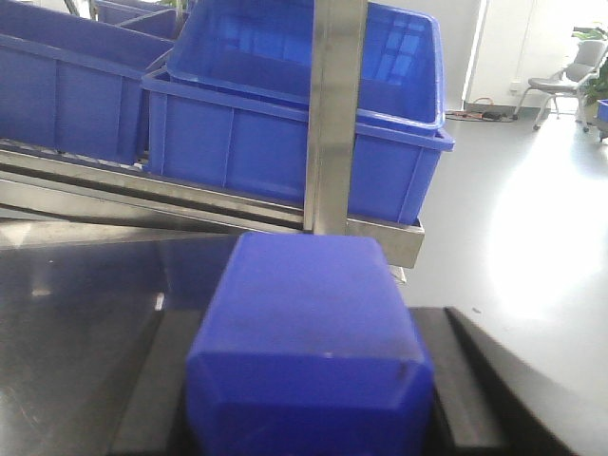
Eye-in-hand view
### Which one is closer up, the spot at <527, 221> or the spot at <253, 304>?
the spot at <253, 304>

### Give an estimate of the distance between the spot at <358, 316> and the spot at <253, 304>.
2.0 centimeters

### Based on this photo, what's the distance between the spot at <145, 194> and the spot at <527, 221>?
208.3 centimeters

### If I'm looking through this camera, how far away is the spot at <348, 402>?
7.4 centimeters

### Which of the spot at <363, 389> and the spot at <145, 194> is at the front, depth-wise?
the spot at <363, 389>

### Please tell me the depth of the spot at <358, 316> as seen from the camera.
8.7 centimeters

### How far is the spot at <348, 402> away from the spot at <233, 310>?
2.7 centimeters

